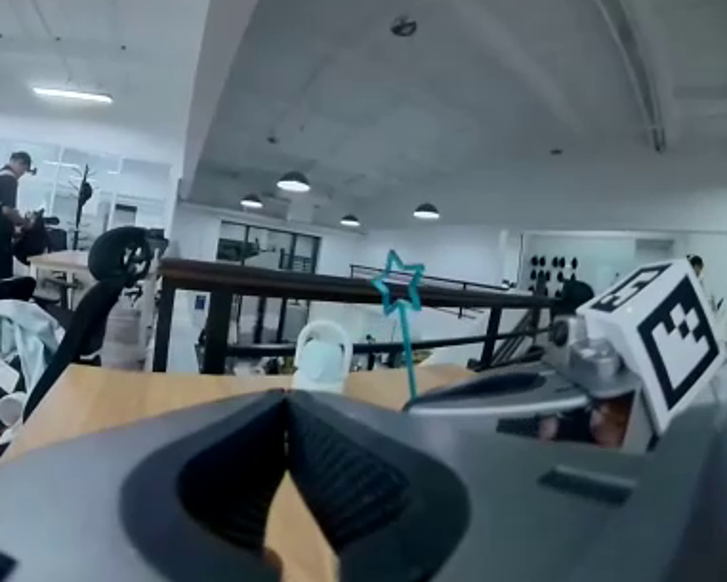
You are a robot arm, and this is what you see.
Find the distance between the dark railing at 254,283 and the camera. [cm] The camera is 74.9 centimeters from the dark railing at 254,283.
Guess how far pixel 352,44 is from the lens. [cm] 261.5 centimeters or so.
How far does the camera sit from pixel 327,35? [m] Close to 2.442 meters.
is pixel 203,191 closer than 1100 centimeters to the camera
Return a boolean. True
